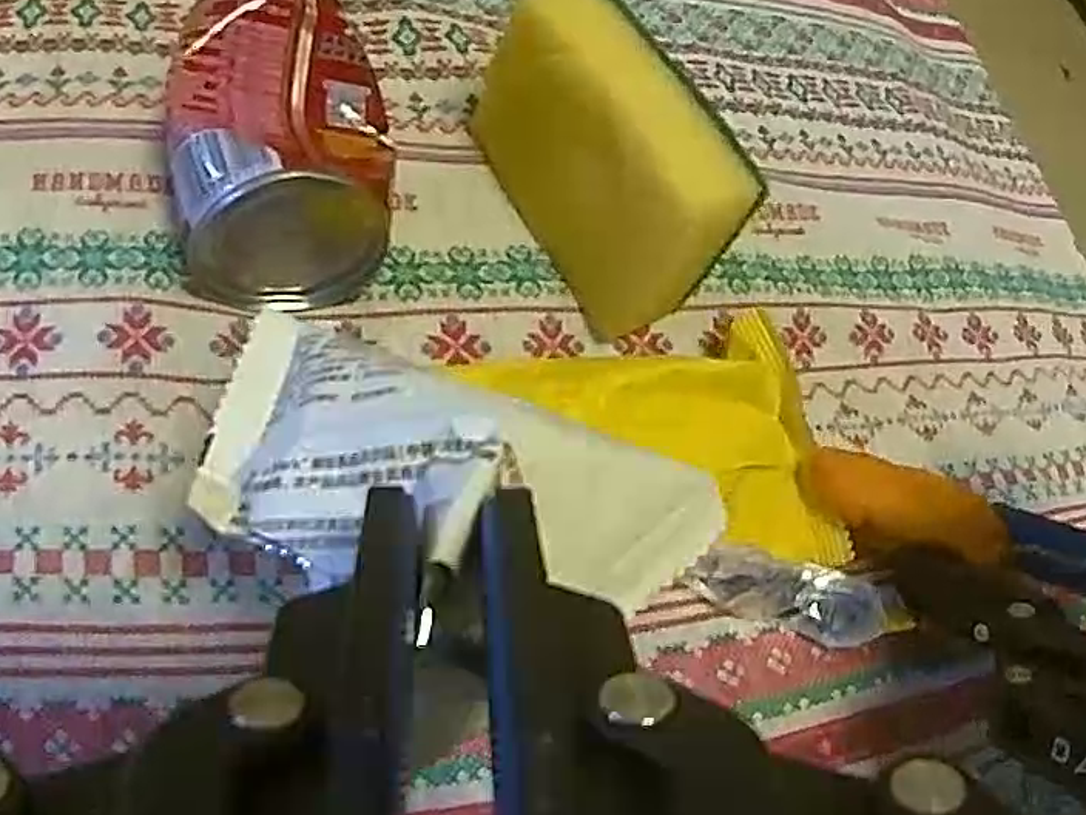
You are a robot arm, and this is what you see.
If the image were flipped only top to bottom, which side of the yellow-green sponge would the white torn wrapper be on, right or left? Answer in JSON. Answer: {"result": "left"}
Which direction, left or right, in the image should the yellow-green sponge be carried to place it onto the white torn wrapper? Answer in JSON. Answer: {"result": "left"}
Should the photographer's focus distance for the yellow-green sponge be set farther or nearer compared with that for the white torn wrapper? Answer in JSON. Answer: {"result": "farther"}
